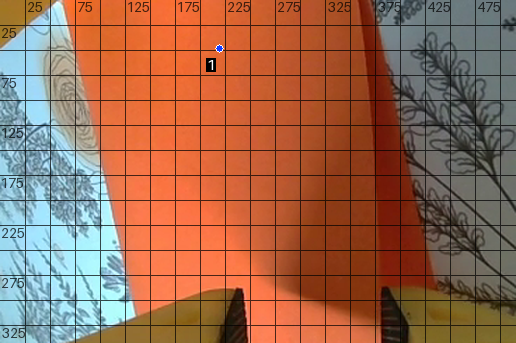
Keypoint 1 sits 5.2 cm from the gripper's fingertips.
